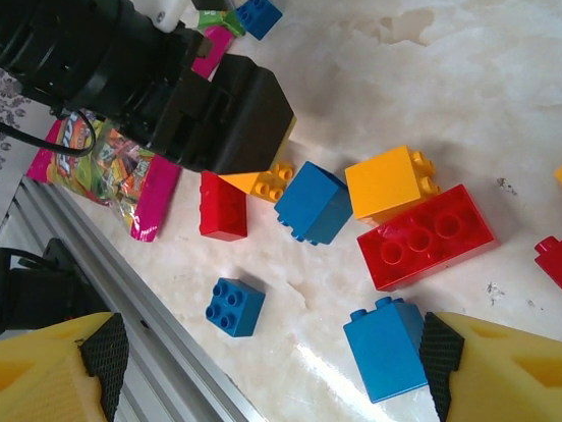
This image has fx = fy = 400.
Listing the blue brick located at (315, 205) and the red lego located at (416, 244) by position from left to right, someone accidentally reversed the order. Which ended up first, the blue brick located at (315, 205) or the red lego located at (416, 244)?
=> the red lego
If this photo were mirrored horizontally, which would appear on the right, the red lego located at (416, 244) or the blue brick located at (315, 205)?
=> the blue brick
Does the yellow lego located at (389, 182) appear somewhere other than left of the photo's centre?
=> yes
